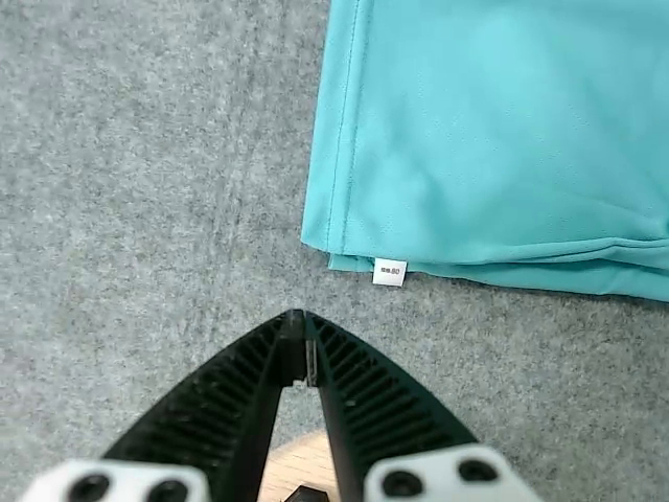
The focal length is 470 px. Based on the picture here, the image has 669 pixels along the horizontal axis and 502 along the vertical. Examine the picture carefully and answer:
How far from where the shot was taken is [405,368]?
0.221 metres

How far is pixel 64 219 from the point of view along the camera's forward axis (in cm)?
23.4

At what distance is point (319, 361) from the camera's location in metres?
0.112

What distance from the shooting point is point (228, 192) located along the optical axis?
8.94 inches

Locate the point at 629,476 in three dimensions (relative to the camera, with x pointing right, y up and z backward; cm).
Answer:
(14.0, -10.4, -21.4)

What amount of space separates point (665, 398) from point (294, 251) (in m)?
0.181

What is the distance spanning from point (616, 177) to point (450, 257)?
0.273ft

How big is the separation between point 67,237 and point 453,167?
189 millimetres

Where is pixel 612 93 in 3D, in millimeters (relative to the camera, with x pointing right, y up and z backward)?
(130, 68, -213)

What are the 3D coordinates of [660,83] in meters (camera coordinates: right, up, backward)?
(0.151, 0.073, -0.211)

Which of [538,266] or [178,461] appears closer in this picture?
[178,461]

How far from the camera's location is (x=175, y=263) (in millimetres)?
230

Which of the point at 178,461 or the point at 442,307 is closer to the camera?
the point at 178,461

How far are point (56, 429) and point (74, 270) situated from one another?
80 mm

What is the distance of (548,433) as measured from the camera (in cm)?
21.7

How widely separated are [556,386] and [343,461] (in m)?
0.168

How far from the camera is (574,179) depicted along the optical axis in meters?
0.214

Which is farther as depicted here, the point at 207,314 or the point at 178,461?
the point at 207,314

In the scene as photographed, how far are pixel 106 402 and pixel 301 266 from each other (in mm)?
118

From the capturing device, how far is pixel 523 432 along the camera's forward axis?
0.217m

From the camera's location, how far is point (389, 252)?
213mm
